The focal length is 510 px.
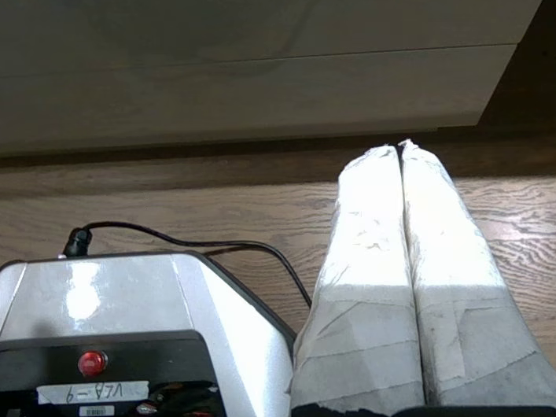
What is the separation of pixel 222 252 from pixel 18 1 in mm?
499

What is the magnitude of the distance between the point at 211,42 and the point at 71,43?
0.146 m

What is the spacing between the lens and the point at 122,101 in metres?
0.699

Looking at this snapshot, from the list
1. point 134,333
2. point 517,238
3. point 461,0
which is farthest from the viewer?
point 517,238

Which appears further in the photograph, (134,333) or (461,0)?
(134,333)

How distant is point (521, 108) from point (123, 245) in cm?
74.6

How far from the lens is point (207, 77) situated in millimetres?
630

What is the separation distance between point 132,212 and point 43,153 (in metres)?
0.210

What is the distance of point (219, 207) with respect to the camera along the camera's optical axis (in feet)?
3.027

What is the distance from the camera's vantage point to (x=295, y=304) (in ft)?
2.849

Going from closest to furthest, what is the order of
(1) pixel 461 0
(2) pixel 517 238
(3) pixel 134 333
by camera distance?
(1) pixel 461 0
(3) pixel 134 333
(2) pixel 517 238

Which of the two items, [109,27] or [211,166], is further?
[211,166]

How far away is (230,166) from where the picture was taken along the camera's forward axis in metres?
0.931

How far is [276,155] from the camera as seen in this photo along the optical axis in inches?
36.14

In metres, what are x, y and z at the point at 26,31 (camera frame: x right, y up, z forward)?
(-0.255, 0.183, 0.558)

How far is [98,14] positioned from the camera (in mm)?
527

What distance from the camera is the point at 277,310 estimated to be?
0.871 metres

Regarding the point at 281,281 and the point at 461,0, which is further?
the point at 281,281

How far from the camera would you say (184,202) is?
3.070 ft

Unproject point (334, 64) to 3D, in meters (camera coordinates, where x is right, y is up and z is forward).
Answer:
(0.069, 0.173, 0.606)

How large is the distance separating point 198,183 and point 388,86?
414mm

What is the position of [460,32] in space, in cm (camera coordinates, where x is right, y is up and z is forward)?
(20.0, 19.3, 52.9)

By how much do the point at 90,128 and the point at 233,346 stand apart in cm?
39.8
